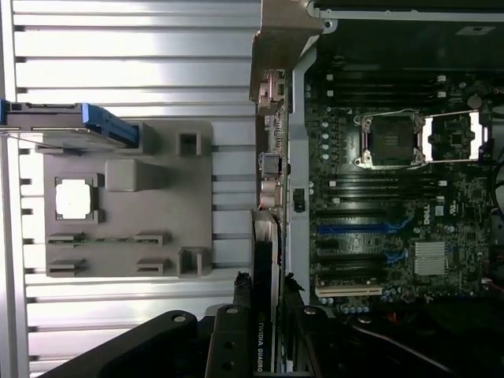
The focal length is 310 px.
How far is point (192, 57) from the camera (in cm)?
41.3
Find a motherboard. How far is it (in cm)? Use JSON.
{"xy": [399, 139], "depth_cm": 41.0}
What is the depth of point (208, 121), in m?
0.415
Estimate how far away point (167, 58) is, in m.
0.412
